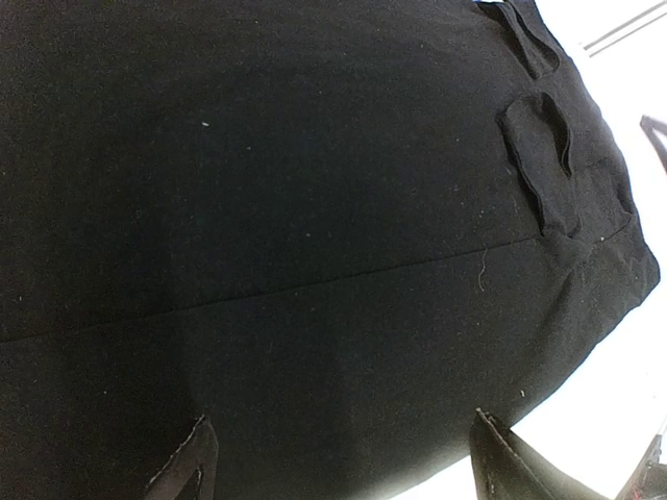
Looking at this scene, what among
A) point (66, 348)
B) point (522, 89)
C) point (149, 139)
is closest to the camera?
point (66, 348)

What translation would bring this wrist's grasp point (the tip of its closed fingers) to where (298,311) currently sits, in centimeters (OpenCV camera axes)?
(-2.1, -2.7, 7.3)

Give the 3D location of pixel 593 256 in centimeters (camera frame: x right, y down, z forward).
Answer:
(26.9, 0.0, 30.7)

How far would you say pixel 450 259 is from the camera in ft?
0.70

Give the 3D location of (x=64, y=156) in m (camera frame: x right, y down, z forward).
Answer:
(-0.132, -0.048, 0.128)

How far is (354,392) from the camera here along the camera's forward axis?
0.17 meters

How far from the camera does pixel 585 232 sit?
30.7 cm

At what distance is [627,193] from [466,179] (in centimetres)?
38.9

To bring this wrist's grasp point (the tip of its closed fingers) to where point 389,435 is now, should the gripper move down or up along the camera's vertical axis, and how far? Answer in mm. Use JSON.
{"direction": "down", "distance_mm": 45}

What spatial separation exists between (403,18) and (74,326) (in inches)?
12.33

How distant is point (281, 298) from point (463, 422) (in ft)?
0.46

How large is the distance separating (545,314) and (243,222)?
23.7 cm

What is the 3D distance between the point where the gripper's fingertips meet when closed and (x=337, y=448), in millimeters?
82

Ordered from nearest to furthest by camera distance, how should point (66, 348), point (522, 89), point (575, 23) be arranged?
1. point (66, 348)
2. point (522, 89)
3. point (575, 23)

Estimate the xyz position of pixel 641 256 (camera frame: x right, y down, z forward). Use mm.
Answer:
(446, 0, 388)

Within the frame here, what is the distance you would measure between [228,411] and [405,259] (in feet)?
0.41

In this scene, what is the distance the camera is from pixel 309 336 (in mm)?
166

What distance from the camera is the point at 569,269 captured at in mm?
275

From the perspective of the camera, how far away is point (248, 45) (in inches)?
7.07

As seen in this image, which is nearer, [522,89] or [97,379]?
[97,379]

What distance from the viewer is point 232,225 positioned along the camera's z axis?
0.16 meters

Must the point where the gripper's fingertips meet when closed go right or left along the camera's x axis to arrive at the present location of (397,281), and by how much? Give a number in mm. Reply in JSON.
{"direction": "right", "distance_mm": 31}

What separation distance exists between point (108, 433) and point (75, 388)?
0.03 metres

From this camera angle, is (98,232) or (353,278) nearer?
(98,232)

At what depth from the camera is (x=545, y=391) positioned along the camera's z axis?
238 millimetres

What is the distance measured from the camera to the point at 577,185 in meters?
0.32

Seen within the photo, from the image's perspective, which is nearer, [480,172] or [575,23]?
[480,172]
